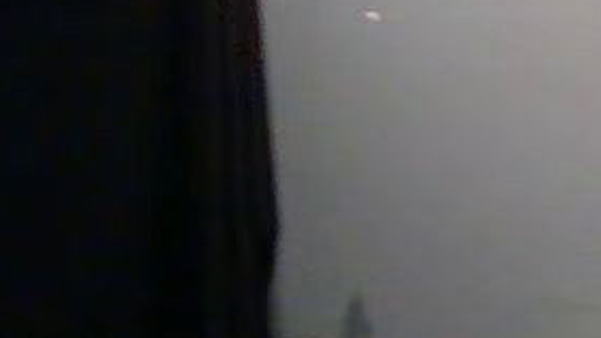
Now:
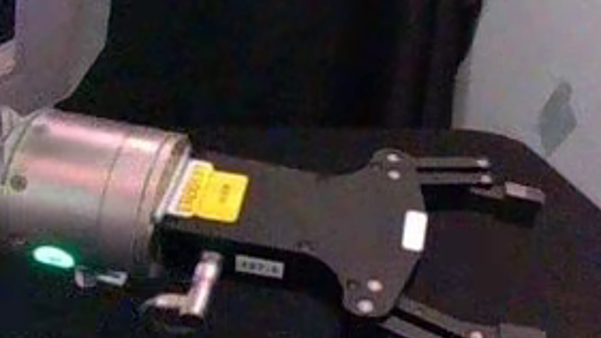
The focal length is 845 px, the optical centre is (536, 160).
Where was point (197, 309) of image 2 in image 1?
out of view
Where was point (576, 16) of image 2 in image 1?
[355, 235]
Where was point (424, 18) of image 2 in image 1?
[225, 252]
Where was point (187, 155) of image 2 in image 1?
out of view
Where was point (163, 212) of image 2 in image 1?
out of view
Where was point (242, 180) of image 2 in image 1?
out of view
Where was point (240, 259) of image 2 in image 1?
out of view
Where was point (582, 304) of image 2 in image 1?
out of view
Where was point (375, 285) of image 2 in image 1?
out of view
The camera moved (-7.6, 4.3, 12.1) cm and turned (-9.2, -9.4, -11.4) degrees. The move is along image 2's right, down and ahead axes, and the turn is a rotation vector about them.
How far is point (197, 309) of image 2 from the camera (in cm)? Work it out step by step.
Same point in image 1: out of view, so can't triangulate
Depth: about 29.4 cm
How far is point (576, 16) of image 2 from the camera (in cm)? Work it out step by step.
Same point in image 1: (355, 235)
Lens distortion: small
Without the rotation = (355, 235) rotated by (9.2, 9.4, 11.4) degrees = (498, 77)
Shift in x = 498 - 576 = -78 px
Pixels from centre = 498 - 536 = -38 px
Depth = (focal length * move right - pixels from centre * move ahead) / shift = (845 * (-7.6) - (-38) * 12.1) / (-78) = (-6422 - (-459.8)) / (-78) = -5962.2 / (-78) = 76.4 cm
